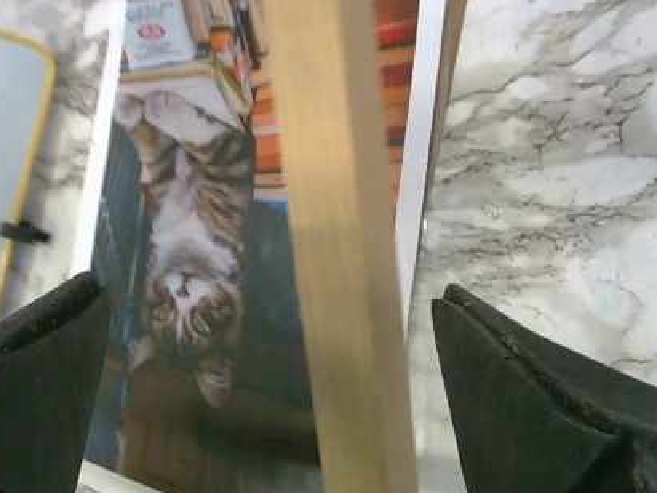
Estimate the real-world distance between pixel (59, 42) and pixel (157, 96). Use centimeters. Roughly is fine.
15
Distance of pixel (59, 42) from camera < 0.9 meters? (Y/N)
Y
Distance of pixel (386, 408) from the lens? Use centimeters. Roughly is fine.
16
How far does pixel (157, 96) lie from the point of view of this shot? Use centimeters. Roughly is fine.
49
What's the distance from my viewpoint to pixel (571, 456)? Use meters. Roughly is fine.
0.08
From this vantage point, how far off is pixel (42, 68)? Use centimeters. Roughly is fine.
53
